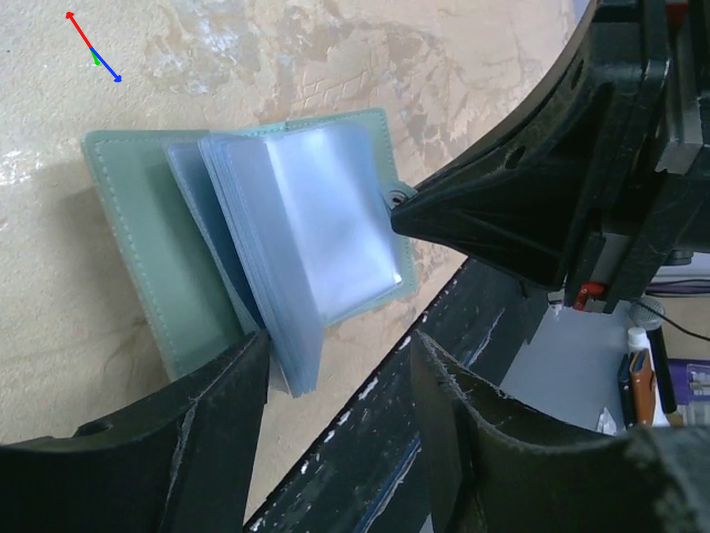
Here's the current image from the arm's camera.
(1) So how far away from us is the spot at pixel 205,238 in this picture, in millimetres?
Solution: approx. 138 mm
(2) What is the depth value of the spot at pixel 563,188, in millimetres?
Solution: approx. 147 mm
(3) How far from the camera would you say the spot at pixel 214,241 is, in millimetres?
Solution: approx. 139 mm
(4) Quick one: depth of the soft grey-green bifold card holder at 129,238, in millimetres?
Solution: approx. 131 mm
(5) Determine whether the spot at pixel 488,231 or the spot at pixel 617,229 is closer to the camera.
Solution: the spot at pixel 617,229
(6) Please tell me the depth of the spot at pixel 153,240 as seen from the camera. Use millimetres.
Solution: approx. 135 mm
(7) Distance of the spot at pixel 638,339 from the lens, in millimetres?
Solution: approx. 699 mm
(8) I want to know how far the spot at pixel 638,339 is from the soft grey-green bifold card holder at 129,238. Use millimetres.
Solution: approx. 782 mm
